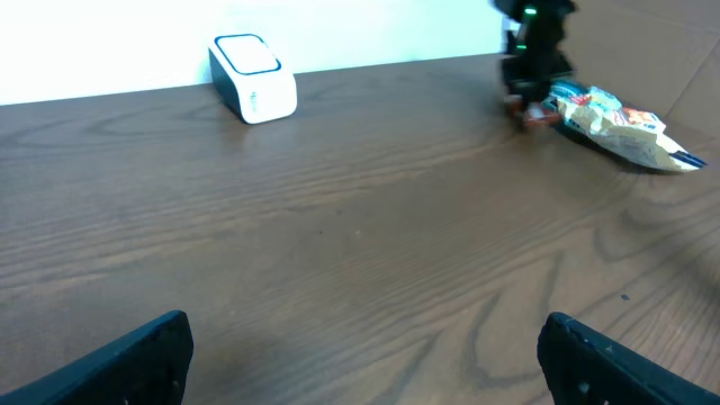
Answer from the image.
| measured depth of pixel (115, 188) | 378 millimetres |
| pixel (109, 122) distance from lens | 469 millimetres |
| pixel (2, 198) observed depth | 345 millimetres |
